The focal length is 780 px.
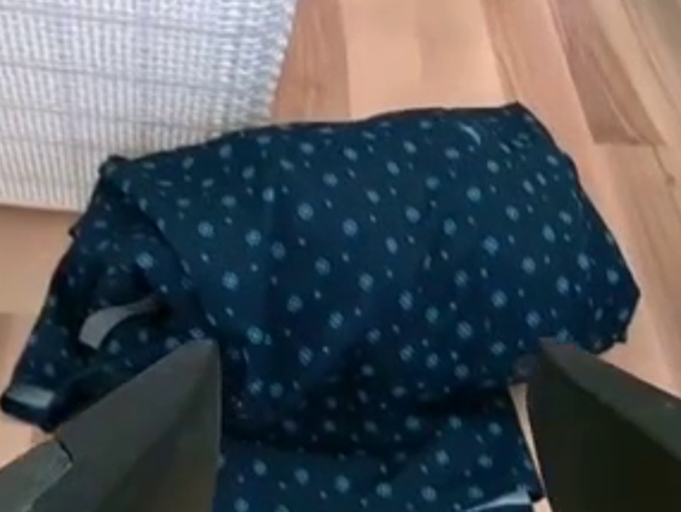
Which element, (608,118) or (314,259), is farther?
(608,118)

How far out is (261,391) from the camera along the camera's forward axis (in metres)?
0.250

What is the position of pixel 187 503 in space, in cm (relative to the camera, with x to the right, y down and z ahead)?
(-1.7, 2.8, 8.6)

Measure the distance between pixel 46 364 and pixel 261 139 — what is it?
128mm

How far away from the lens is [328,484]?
0.282 meters

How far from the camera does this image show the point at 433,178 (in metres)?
0.273

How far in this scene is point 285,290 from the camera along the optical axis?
25.0 centimetres

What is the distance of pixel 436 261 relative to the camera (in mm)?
263

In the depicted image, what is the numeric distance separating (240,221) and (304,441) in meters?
0.087

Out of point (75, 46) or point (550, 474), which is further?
point (75, 46)

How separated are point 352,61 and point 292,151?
207mm

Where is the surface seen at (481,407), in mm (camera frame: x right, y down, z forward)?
(53, 58, 300)

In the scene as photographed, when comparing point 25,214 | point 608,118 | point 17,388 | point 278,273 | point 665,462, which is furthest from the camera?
point 608,118

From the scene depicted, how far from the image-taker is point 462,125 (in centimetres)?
29.3

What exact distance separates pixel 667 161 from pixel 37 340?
0.332 metres

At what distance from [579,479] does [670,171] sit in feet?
1.201

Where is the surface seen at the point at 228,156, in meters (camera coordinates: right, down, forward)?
(-0.040, -0.035, 0.271)

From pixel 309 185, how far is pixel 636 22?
1.115 ft

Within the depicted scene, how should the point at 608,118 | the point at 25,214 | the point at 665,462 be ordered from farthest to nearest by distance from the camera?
the point at 608,118, the point at 25,214, the point at 665,462

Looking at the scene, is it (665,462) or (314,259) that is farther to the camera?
(314,259)

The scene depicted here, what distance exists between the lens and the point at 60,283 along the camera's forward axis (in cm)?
31.4

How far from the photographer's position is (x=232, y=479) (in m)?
0.280

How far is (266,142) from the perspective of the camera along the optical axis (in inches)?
10.60
